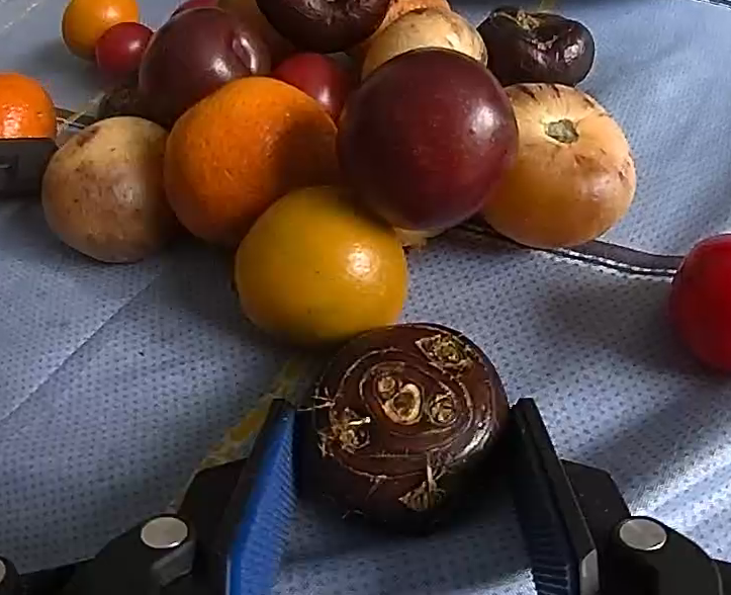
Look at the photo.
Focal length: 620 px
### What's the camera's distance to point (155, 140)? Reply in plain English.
16.5 centimetres or so.

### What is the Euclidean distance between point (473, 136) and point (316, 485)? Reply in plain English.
Around 7.2 centimetres, point to point.

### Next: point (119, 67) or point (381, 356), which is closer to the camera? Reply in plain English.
Closer: point (381, 356)

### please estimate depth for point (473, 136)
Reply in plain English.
The camera is 11.5 centimetres from point (473, 136).

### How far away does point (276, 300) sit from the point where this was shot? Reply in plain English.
Approximately 13.1 centimetres.

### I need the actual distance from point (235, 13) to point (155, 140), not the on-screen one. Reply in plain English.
Just about 5.3 centimetres.

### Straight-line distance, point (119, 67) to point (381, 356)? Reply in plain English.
Just about 18.7 centimetres.

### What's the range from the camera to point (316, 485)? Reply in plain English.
It's roughly 11.3 centimetres from the lens.

